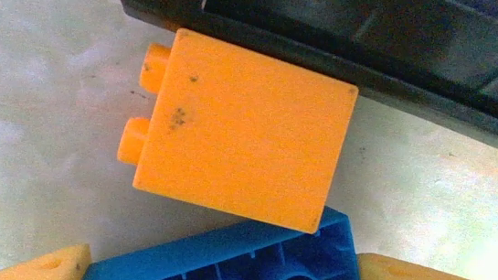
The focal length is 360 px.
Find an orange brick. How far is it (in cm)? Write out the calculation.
Position in the image: (244, 141)
Opposite edges: (154, 107), (337, 162)
Span in pixels = sqrt((337 - 154)^2 + (162 - 107)^2) = 191 px
Actual span: about 3.8 cm
Distance from the camera = focal length * actual span / span in pixels = 360 * 3.8 / 191 = 7.2 cm
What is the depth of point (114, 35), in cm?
9.5
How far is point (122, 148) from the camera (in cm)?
7.1
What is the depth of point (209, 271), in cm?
8.7
